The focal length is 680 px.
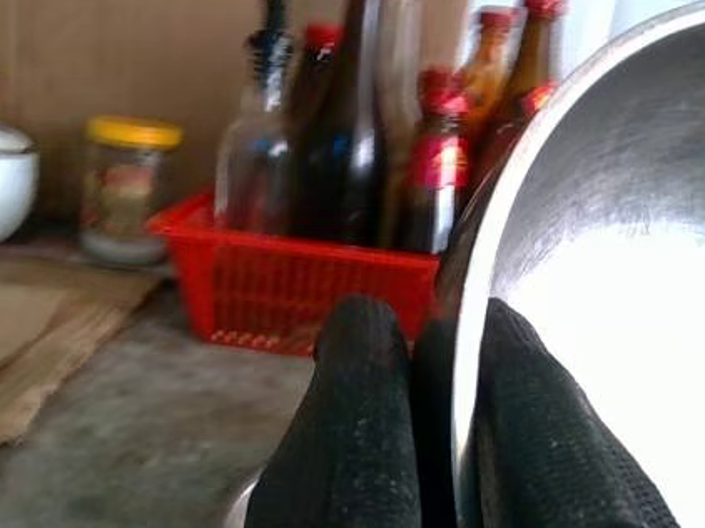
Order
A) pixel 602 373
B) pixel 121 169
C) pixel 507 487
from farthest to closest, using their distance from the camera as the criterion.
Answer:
1. pixel 121 169
2. pixel 602 373
3. pixel 507 487

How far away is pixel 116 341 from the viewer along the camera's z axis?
447 mm

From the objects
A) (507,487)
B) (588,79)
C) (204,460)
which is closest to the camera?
(507,487)

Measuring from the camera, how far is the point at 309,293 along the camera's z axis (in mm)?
444

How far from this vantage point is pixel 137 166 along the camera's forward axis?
0.566m

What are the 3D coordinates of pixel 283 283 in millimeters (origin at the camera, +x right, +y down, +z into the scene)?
(-45, 12, 441)

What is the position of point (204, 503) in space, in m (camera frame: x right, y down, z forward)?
(-0.064, 0.104, 0.295)

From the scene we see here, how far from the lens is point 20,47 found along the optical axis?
2.074 ft

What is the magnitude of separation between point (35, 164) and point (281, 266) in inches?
11.93

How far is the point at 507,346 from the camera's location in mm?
74

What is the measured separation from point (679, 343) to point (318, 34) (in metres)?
0.430

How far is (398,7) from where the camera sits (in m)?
0.493

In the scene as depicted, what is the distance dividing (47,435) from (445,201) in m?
0.278

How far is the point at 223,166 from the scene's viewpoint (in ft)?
1.513

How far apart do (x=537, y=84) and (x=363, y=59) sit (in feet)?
0.396

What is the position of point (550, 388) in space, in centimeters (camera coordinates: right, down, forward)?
(2.0, 1.3, 6.8)

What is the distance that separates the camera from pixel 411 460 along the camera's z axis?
6.3cm

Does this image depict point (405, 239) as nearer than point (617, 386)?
No

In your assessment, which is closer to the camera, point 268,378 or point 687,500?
point 687,500

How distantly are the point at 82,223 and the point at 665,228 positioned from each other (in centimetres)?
54.5

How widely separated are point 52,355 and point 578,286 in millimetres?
344

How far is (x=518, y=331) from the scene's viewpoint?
3.03 inches
